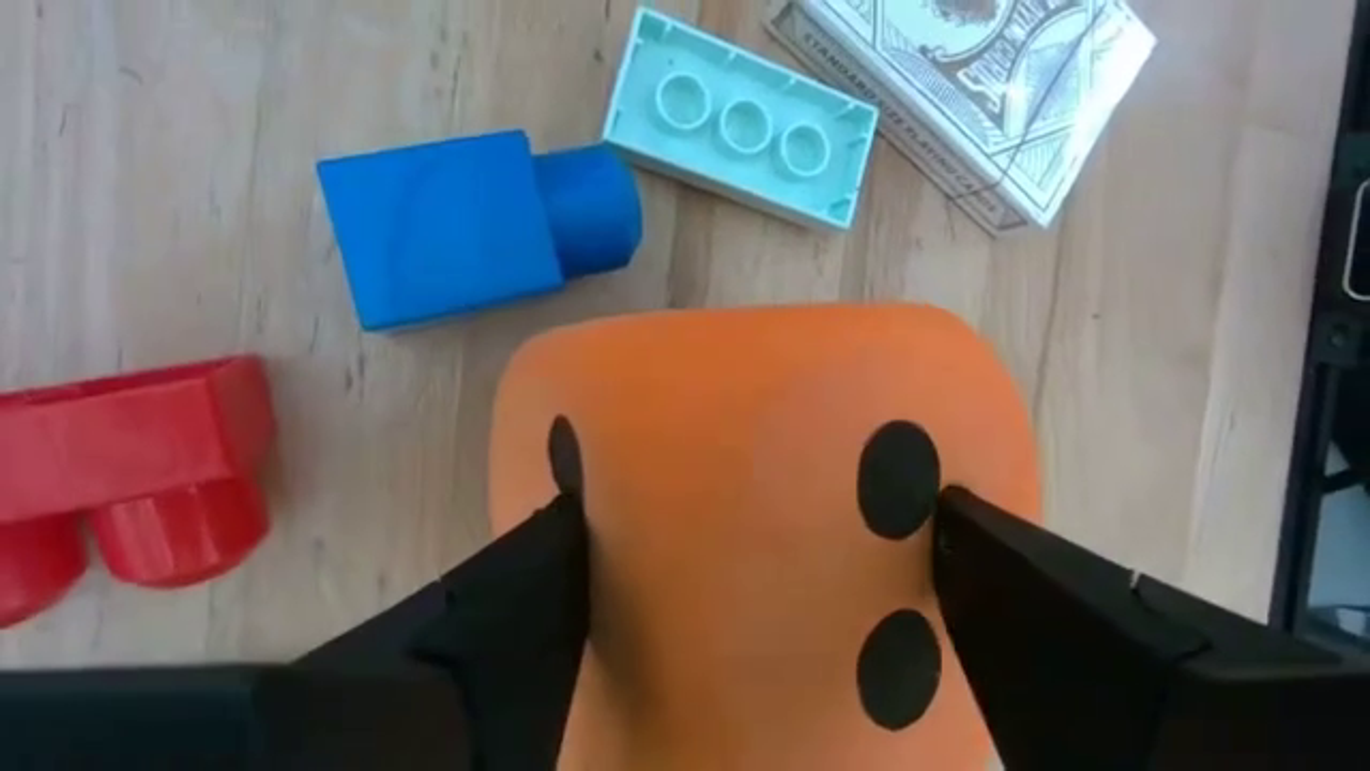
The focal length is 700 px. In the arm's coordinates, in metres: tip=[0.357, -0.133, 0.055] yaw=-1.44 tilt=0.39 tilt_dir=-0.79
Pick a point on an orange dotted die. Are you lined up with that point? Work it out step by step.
Orange dotted die: pixel (748, 429)
Going straight down, the gripper lands at: (754, 513)
Offset right in the image ≈ -0.010 m
Offset up in the image ≈ 0.017 m
Image right, in the arm's axes = (cos(yaw), sin(yaw)) = (cos(-1.44), sin(-1.44)) = (0.130, -0.991)
Image up, in the arm's axes = (-sin(yaw), cos(yaw)) = (0.991, 0.130)
Move = offset right × image right + offset up × image up = -0.010 × (0.130, -0.991) + 0.017 × (0.991, 0.130) = (0.016, 0.012) m
New position = tip + move = (0.357, -0.133) + (0.016, 0.012) = (0.373, -0.121) m
Length of the move = √(0.016² + 0.012²) = 0.02000 m
Lined up (within 0.02 m)? 0.02000 ≥ 0.02, so no
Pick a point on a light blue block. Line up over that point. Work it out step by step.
Light blue block: pixel (737, 118)
Going straight down, the gripper lands at: (754, 513)
Offset right in the image ≈ 0.019 m (measured parallel to the ground, though from here the point appears left of the landing spot)
Offset up in the image ≈ 0.075 m
Image right, in the arm's axes = (cos(yaw), sin(yaw)) = (cos(-1.44), sin(-1.44)) = (0.130, -0.991)
Image up, in the arm's axes = (-sin(yaw), cos(yaw)) = (0.991, 0.130)
Move = offset right × image right + offset up × image up = 0.019 × (0.130, -0.991) + 0.075 × (0.991, 0.130) = (0.077, -0.009) m
New position = tip + move = (0.357, -0.133) + (0.077, -0.009) = (0.434, -0.142) m
Length of the move = √(0.077² + (-0.009)²) = 0.078 m
Already lined up (within 0.02 m)? 0.078 ≥ 0.02, so no
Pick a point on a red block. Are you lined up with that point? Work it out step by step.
Red block: pixel (129, 472)
Going straight down, the gripper lands at: (754, 513)
Offset right in the image ≈ -0.097 m
Offset up in the image ≈ 0.006 m
Image right, in the arm's axes = (cos(yaw), sin(yaw)) = (cos(-1.44), sin(-1.44)) = (0.130, -0.991)
Image up, in the arm's axes = (-sin(yaw), cos(yaw)) = (0.991, 0.130)
Move = offset right × image right + offset up × image up = -0.097 × (0.130, -0.991) + 0.006 × (0.991, 0.130) = (-0.007, 0.097) m
New position = tip + move = (0.357, -0.133) + (-0.007, 0.097) = (0.350, -0.036) m
Length of the move = √((-0.007)² + 0.097²) = 0.097 m
Lined up (within 0.02 m)? 0.097 ≥ 0.02, so no
